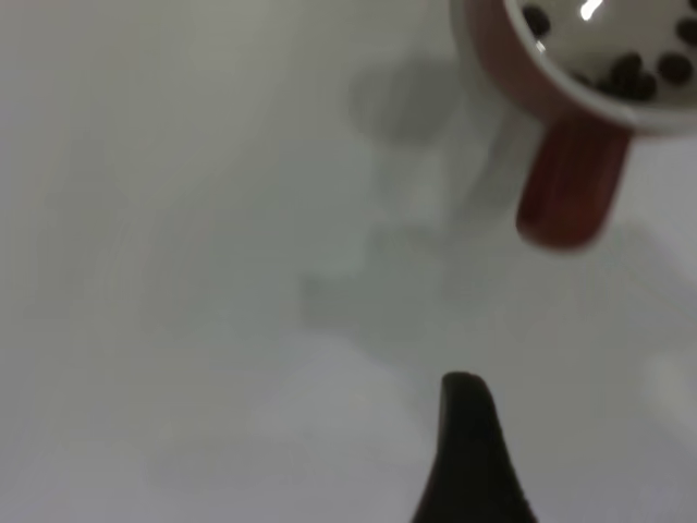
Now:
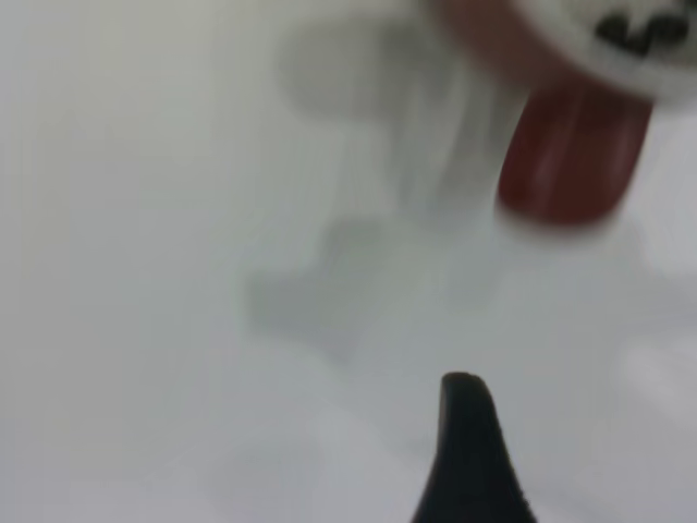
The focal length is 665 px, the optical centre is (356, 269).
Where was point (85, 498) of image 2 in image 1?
[186, 146]
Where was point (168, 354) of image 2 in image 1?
[318, 17]
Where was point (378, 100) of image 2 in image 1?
out of view
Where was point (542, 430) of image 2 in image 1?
[649, 206]
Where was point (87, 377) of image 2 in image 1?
[234, 17]
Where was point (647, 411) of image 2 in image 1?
out of view
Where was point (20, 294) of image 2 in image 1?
out of view
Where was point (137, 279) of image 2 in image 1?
out of view
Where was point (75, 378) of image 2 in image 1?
[222, 15]
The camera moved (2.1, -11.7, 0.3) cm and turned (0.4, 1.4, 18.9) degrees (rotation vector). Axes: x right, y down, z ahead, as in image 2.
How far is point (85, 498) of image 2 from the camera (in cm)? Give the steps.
Match in image 1: (186, 146)
Lens distortion: small
Corrected for the turn = (186, 146) rotated by (-0.4, -1.4, -18.9) degrees = (139, 215)
Shift in y = 215 − 498 = -283 px
Pixels from centre = 215 − 269 = -54 px
Depth = (focal length × move down − pixels from centre × move ahead) / shift = (665 × (-11.7) − (-54) × 0.3) / (-283) = (-7780.5 − (-16.2)) / (-283) = -7764.3 / (-283) = 27.4 cm
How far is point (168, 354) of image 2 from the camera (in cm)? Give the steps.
Match in image 1: (318, 17)
Lens distortion: small
Corrected for the turn = (318, 17) rotated by (-0.4, -1.4, -18.9) degrees = (223, 50)
Shift in y = 50 − 354 = -304 px
Pixels from centre = 50 − 269 = -219 px
Depth = (focal length × move down − pixels from centre × move ahead) / shift = (665 × (-11.7) − (-219) × 0.3) / (-304) = (-7780.5 − (-65.7)) / (-304) = -7714.8 / (-304) = 25.4 cm
